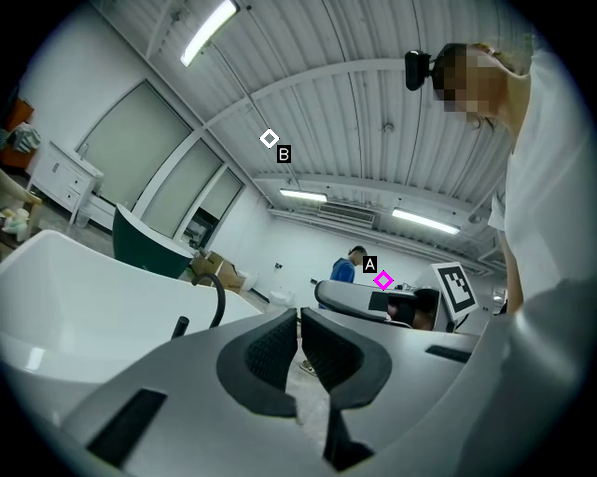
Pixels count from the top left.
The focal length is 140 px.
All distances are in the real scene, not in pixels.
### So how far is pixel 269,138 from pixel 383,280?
3.81 m.

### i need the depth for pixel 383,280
2.85 m.

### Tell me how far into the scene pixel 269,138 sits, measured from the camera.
2.26 m.

